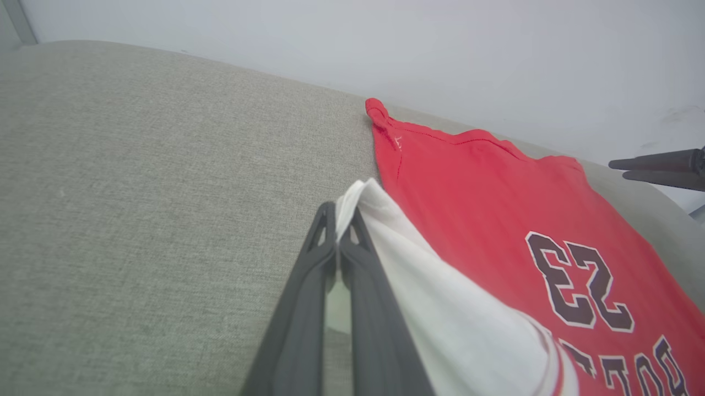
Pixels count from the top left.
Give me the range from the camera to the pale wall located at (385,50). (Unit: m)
Approximately 0.492 m
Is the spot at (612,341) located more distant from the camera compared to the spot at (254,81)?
No
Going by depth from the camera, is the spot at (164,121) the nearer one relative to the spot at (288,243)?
No
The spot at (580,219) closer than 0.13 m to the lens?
No
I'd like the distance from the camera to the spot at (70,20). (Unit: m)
Approximately 0.439 m
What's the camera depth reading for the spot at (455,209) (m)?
Approximately 0.248 m
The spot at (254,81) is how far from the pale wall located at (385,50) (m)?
Approximately 0.273 m
